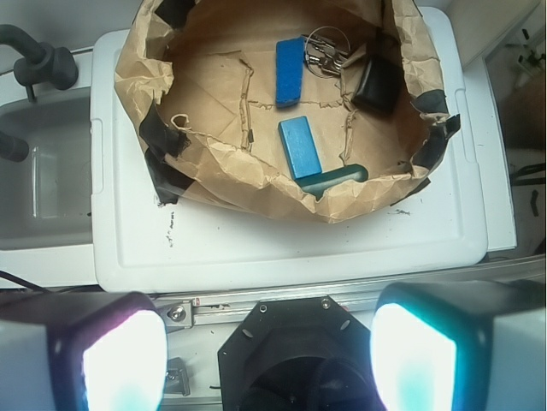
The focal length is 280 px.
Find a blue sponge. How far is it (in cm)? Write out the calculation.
Location: (291, 72)
Endpoints: (290, 39), (290, 106)
Span in the image = 106 - 39 = 67 px
Physical span ~ 7.2 cm
Depth = focal length * physical span / span in the image = 280 * 7.2 / 67 = 30.1 cm
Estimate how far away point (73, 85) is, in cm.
31.0
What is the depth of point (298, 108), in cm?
30.1
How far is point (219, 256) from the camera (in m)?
0.288
